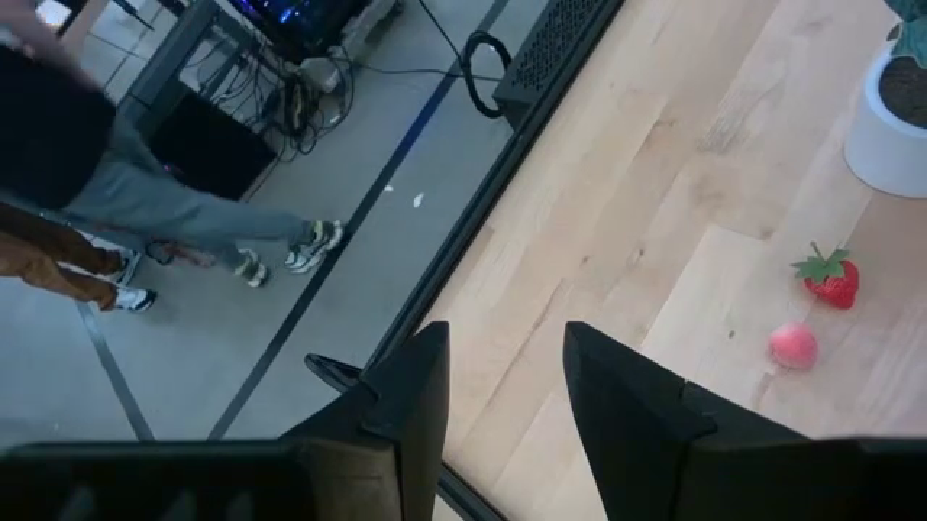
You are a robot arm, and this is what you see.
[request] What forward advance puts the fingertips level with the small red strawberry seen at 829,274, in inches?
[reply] Roughly 8.4 in ahead of the tips.
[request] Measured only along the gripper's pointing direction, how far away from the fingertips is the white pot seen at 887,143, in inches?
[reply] 9.3 in ahead.
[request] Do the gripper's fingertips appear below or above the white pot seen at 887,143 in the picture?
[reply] The gripper's fingertips appear below the white pot seen at 887,143 in the picture.
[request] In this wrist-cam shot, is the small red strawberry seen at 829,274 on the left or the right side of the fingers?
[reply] From what I can see, right.
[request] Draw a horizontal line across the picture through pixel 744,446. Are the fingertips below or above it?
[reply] In the picture, the fingertips are above pixel 744,446.
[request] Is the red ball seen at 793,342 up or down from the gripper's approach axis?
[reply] For pointing at the red ball seen at 793,342, the required vertical shift in the gripper's frame is down.
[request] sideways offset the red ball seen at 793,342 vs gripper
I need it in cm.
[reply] Probably 21.9 cm right.
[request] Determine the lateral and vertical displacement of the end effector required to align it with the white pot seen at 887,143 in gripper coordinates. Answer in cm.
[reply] In the gripper's own frame, pointing the fingers straight at the white pot seen at 887,143 calls for a shift of 28.1 cm right and 2.5 cm up.
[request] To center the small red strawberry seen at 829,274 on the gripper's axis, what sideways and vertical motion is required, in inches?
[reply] It's 9.7 in right and 2.5 in down in the gripper's frame.
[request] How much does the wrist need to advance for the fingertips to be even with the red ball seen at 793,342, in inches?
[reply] About 7.7 in, forward only.
